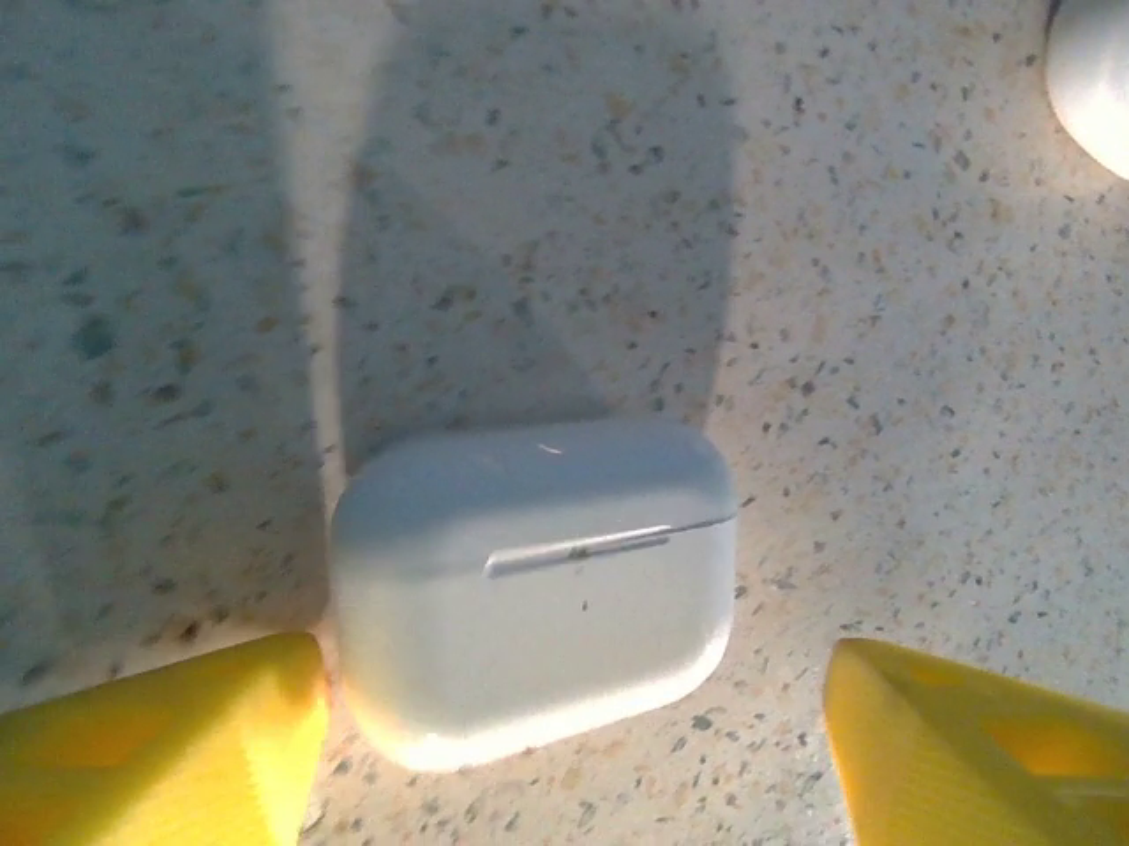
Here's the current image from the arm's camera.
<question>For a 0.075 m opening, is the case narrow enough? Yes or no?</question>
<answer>Yes.</answer>
